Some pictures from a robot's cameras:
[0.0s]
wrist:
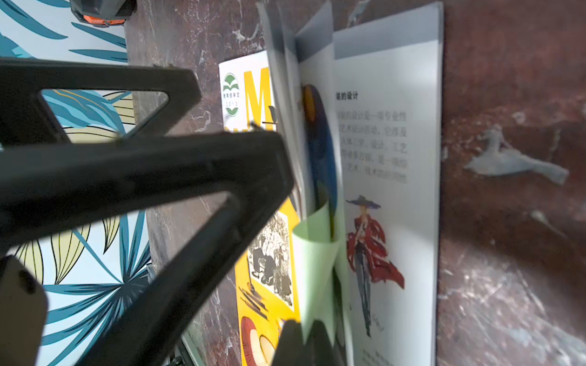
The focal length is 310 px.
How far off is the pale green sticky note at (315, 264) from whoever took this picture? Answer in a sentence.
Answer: The pale green sticky note at (315, 264) has a depth from the camera of 83 mm.
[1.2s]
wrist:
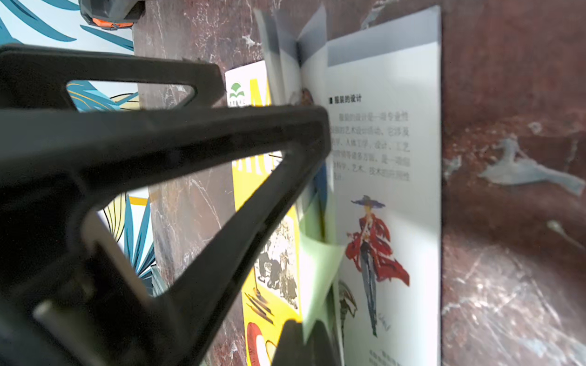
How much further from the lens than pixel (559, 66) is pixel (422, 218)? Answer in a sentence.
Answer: The front-to-back separation from pixel (559, 66) back to pixel (422, 218) is 43 mm.
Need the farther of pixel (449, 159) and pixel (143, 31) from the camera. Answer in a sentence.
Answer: Between pixel (449, 159) and pixel (143, 31), the greater distance from the camera belongs to pixel (143, 31).
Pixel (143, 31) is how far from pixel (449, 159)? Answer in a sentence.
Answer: Taking depth into account, pixel (449, 159) and pixel (143, 31) are 537 mm apart.
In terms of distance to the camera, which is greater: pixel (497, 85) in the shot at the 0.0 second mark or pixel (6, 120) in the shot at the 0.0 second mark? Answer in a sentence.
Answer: Comparing pixel (6, 120) in the shot at the 0.0 second mark and pixel (497, 85) in the shot at the 0.0 second mark, the more distant object is pixel (6, 120) in the shot at the 0.0 second mark.
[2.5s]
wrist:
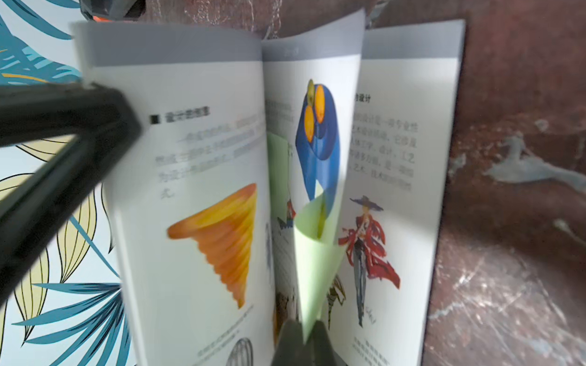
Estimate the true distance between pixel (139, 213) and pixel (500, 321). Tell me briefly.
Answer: The Euclidean distance from pixel (139, 213) to pixel (500, 321) measures 128 mm.
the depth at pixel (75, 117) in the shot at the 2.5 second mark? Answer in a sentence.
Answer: Measured from the camera, pixel (75, 117) in the shot at the 2.5 second mark is 86 mm away.
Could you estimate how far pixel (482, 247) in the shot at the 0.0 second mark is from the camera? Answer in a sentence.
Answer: Pixel (482, 247) in the shot at the 0.0 second mark has a depth from the camera of 103 mm.
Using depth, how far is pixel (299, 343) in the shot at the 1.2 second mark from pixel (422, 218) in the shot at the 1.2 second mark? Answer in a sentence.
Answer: Pixel (422, 218) in the shot at the 1.2 second mark lies at a distance from pixel (299, 343) in the shot at the 1.2 second mark of about 67 mm.
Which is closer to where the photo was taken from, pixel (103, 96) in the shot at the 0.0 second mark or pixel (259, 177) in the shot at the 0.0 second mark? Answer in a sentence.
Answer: In the depth comparison of pixel (103, 96) in the shot at the 0.0 second mark and pixel (259, 177) in the shot at the 0.0 second mark, the closer one is pixel (259, 177) in the shot at the 0.0 second mark.
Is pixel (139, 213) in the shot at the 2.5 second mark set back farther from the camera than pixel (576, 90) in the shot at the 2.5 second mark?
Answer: yes
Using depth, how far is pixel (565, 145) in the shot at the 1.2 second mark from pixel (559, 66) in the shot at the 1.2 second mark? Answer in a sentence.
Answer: The Euclidean distance from pixel (565, 145) in the shot at the 1.2 second mark to pixel (559, 66) in the shot at the 1.2 second mark measures 20 mm.
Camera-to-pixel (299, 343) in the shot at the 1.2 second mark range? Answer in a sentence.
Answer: The distance from the camera to pixel (299, 343) in the shot at the 1.2 second mark is 85 mm.
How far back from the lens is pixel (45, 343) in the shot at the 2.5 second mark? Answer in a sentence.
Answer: Looking through the camera, pixel (45, 343) in the shot at the 2.5 second mark is about 654 mm away.
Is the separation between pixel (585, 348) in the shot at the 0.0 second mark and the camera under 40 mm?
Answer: no
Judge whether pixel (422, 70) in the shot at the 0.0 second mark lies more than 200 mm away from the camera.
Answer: no
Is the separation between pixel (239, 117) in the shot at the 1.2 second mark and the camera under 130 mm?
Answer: yes
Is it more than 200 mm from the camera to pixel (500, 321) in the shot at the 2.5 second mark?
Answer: no
